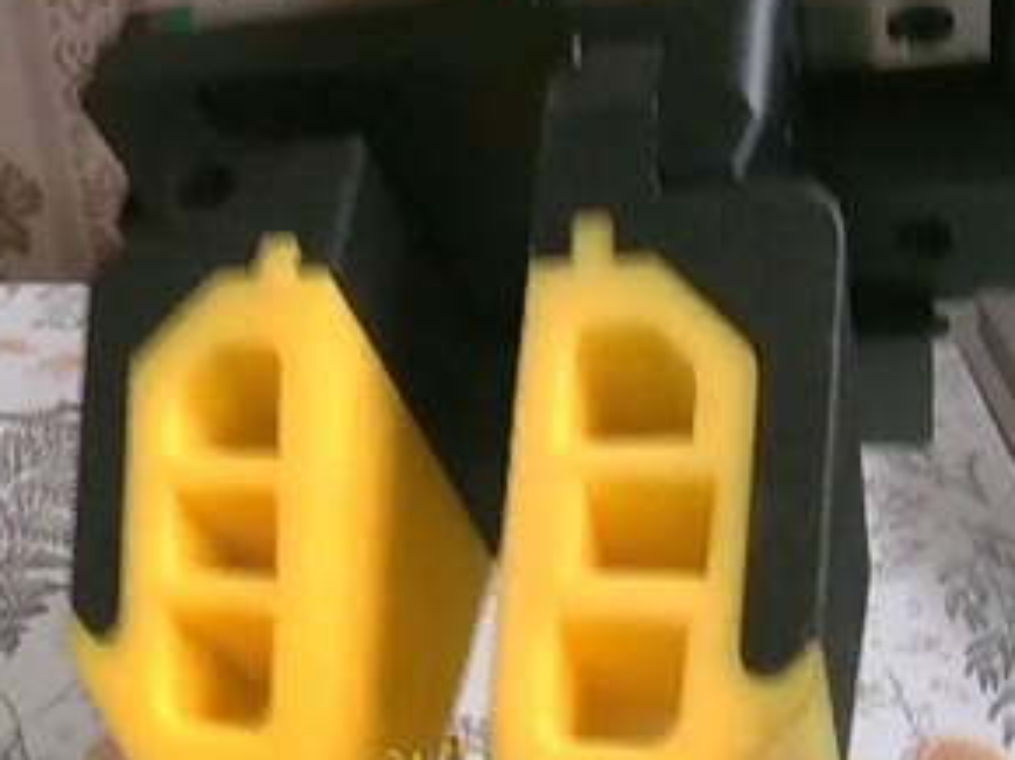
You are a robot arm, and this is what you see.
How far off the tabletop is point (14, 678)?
0.00 meters.
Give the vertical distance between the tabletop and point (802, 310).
0.24 meters.
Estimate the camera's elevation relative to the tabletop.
0.29 meters.
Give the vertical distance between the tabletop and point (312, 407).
0.23 meters.
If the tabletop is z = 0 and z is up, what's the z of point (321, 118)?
0.25 meters.
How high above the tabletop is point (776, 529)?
0.23 meters.
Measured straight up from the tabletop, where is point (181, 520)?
0.22 meters.
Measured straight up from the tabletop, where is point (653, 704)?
0.21 meters.
